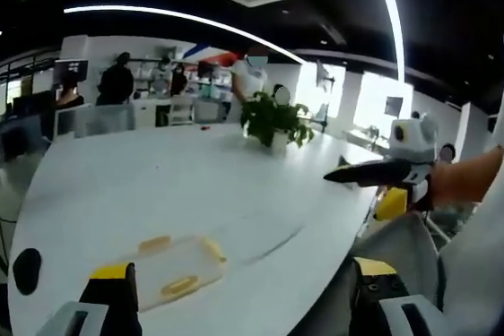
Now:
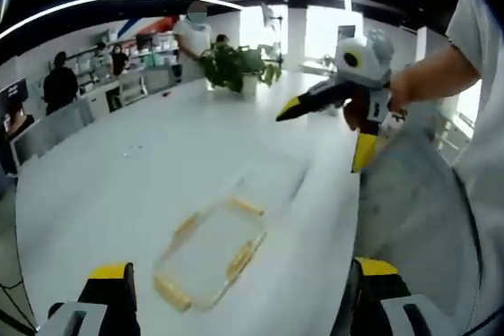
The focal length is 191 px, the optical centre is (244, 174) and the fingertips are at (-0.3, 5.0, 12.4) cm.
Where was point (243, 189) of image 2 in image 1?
[222, 234]
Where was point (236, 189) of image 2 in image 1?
[216, 232]
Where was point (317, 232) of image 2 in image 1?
[268, 294]
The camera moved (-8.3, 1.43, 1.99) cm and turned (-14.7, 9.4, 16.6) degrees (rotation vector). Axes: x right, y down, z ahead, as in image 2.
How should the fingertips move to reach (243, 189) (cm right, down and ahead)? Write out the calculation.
In image 1: (222, 234)
Lens distortion: small
With the camera's turn undone = (222, 234) rotated by (14.7, -9.4, -16.6) degrees = (202, 193)
Shift in x = 202 - 243 = -41 px
Pixels from centre = 202 - 244 = -42 px
Depth = (focal length · move right - pixels from centre · move ahead) / shift = (191 · (-8.3) - (-42) · 1.99) / (-41) = (-1585.3 - (-83.58)) / (-41) = -1501.72 / (-41) = 36.6 cm
Right of the camera = (x - centre x) · depth / focal length = (243 - 244) · 36.6 / 191 = -0.2 cm
Down from the camera = (y - centre y) · depth / focal length = (189 - 174) · 36.6 / 191 = 2.9 cm
From the fingertips = (right, down, depth) - fingertips = (-0.2, 2.9, 36.6) - (-0.3, 5.0, 12.4) = (0.1, -2.1, 24.2) cm
Would the fingertips close on that exact spot? no
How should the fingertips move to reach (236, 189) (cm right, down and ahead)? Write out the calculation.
In image 1: (216, 232)
Lens distortion: small
With the camera's turn undone = (216, 232) rotated by (14.7, -9.4, -16.6) degrees = (196, 193)
Shift in x = 196 - 236 = -40 px
Pixels from centre = 196 - 244 = -48 px
Depth = (focal length · move right - pixels from centre · move ahead) / shift = (191 · (-8.3) - (-48) · 1.99) / (-40) = (-1585.3 - (-95.52)) / (-40) = -1489.78 / (-40) = 37.2 cm
Right of the camera = (x - centre x) · depth / focal length = (236 - 244) · 37.2 / 191 = -1.6 cm
Down from the camera = (y - centre y) · depth / focal length = (189 - 174) · 37.2 / 191 = 2.9 cm
From the fingertips = (right, down, depth) - fingertips = (-1.6, 2.9, 37.2) - (-0.3, 5.0, 12.4) = (-1.3, -2.1, 24.8) cm
Would the fingertips close on that exact spot? no
